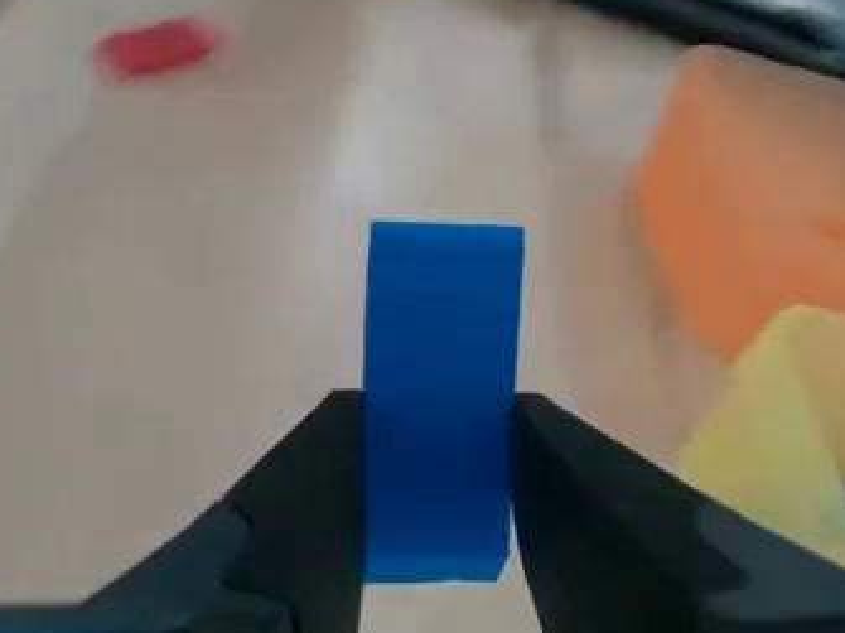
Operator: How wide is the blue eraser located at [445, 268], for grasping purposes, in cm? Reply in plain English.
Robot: Width-wise, the blue eraser located at [445, 268] comes in at 1.8 centimeters.
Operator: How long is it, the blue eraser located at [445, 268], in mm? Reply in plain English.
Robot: The span of the blue eraser located at [445, 268] along its longest direction is 44 millimeters.
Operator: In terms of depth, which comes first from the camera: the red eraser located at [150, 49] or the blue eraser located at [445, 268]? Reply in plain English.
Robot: Between the red eraser located at [150, 49] and the blue eraser located at [445, 268], the lens is nearest to the blue eraser.
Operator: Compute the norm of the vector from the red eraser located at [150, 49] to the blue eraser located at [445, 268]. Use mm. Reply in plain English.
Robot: In the real scene, the red eraser located at [150, 49] and the blue eraser located at [445, 268] are separated by 273 millimeters, point to point.
